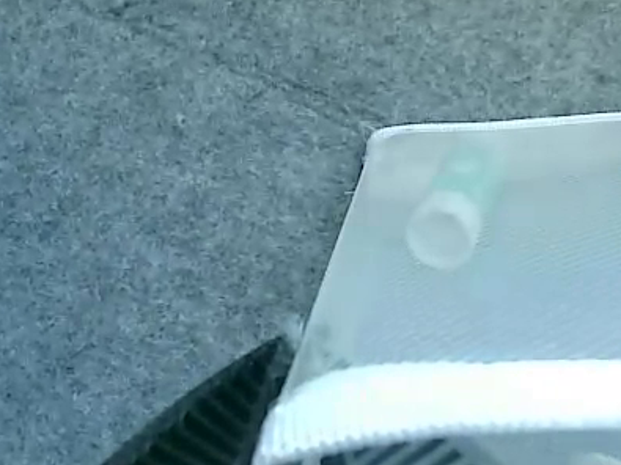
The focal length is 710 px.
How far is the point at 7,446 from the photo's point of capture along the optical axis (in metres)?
0.273

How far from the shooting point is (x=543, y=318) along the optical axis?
253 mm

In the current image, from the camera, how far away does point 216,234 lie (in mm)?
280

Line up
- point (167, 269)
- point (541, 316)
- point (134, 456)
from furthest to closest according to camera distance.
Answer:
point (167, 269)
point (541, 316)
point (134, 456)

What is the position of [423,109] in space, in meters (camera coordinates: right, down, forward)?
(0.044, -0.048, 0.280)

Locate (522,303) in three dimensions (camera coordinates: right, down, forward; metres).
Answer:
(0.077, 0.026, 0.255)

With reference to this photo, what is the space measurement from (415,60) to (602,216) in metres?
0.094

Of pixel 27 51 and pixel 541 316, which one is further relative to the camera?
pixel 27 51

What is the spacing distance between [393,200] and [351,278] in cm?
3.4

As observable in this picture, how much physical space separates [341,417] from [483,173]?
0.176 m

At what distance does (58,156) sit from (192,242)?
0.066 m

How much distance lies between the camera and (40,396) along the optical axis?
27.6cm

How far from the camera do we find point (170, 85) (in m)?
0.291

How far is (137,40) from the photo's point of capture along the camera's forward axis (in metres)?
0.296

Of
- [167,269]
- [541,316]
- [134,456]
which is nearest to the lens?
[134,456]

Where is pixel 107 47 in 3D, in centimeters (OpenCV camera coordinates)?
(-8.3, -7.5, 29.7)

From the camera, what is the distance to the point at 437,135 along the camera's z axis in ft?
0.889

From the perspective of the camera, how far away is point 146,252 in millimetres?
281

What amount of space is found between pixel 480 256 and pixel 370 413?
165 mm

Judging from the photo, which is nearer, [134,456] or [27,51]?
[134,456]

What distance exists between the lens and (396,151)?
272mm

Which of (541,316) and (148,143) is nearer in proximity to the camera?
(541,316)

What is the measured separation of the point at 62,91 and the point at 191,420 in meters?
0.220
